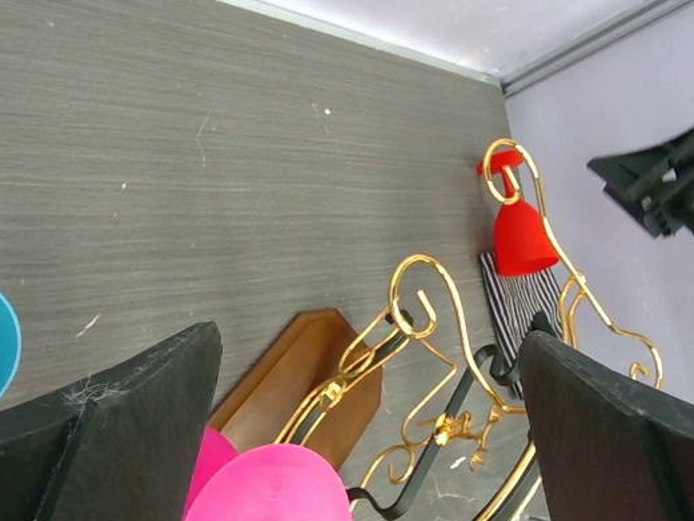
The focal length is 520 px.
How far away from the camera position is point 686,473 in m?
0.07

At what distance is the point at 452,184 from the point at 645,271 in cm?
32.8

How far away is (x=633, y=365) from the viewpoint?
77.1 cm

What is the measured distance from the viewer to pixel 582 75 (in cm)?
83.5

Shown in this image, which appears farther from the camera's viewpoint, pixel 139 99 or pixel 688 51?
pixel 688 51

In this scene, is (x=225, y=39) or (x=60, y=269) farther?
(x=225, y=39)

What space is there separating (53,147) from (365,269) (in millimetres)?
329

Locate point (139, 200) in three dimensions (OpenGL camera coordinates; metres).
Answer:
(-0.181, 0.052, -0.467)

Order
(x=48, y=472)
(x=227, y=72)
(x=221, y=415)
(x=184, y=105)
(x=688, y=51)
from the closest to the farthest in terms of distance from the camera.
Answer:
(x=48, y=472), (x=221, y=415), (x=184, y=105), (x=227, y=72), (x=688, y=51)

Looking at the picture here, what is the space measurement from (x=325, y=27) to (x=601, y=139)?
0.47 meters

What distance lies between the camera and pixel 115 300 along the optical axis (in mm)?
436

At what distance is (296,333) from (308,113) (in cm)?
25.5

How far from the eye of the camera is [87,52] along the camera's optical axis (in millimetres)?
468

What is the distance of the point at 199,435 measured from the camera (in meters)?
0.13

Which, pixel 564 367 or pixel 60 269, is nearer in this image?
pixel 564 367

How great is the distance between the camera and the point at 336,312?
0.56m

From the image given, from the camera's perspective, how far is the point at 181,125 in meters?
0.51

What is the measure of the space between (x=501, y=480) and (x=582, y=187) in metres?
0.48

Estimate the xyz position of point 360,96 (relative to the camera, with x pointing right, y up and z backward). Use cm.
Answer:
(1.8, 20.7, -66.7)

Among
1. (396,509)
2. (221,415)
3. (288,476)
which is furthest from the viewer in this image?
(221,415)

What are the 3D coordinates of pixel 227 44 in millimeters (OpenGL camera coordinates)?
(-125, 226, -559)

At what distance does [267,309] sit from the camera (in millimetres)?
521

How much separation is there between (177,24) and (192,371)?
0.49 metres
